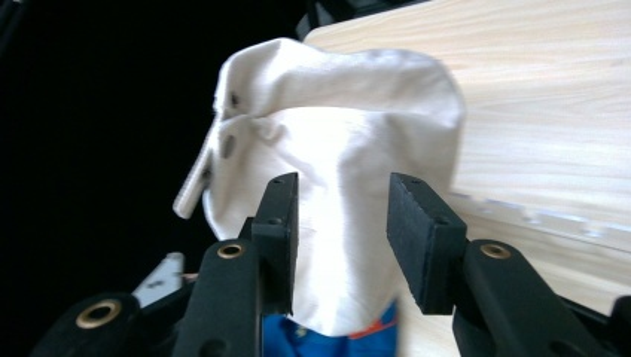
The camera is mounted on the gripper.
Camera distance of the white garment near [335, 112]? 187 mm.
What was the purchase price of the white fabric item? The price of the white fabric item cannot be determined from the photo.
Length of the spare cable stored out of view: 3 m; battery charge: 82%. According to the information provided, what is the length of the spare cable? The spare cable is stated to be 3 m long.
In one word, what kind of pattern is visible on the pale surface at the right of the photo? Woodgrain
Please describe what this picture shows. A black two-fingered gripper is positioned before a piece of white fabric, with a pale wood-grain surface to the right, a blue and red item below and a dark area to the left.
